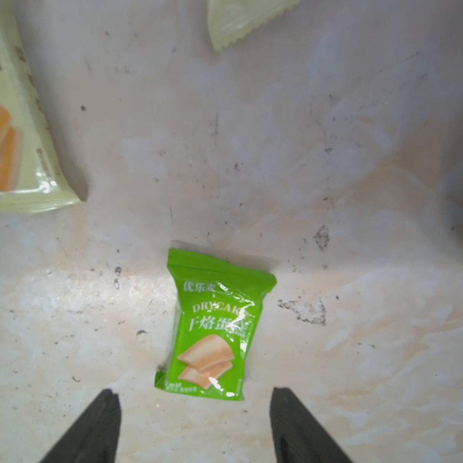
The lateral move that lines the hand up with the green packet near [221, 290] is 0.6 cm to the right.
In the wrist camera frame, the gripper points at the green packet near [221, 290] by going up.
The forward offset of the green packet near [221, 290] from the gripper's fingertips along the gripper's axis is 3.9 cm.
